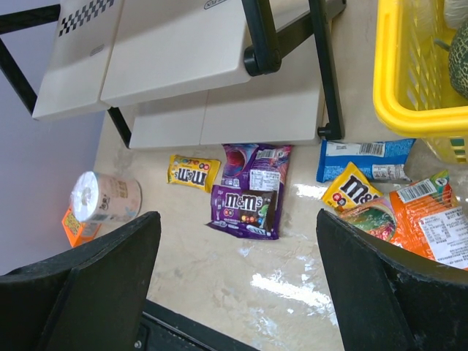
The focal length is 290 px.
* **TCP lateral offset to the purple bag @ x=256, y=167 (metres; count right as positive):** +0.03
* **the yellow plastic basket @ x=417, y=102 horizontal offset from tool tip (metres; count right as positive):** +0.14
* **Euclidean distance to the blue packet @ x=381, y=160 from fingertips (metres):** 0.28
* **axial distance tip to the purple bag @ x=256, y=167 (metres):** 0.23
